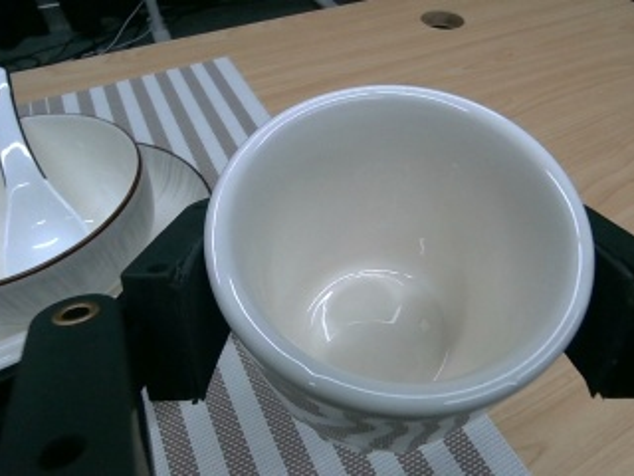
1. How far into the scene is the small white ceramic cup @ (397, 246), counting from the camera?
Roughly 11.8 cm
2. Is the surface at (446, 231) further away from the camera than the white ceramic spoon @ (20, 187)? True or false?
False
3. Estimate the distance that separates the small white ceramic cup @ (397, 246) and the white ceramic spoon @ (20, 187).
Roughly 21.4 cm
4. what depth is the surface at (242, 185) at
Roughly 8.7 cm
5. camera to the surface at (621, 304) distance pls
Roughly 7.1 cm
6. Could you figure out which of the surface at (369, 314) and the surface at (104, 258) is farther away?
The surface at (104, 258)
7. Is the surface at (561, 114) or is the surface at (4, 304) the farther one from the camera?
The surface at (561, 114)
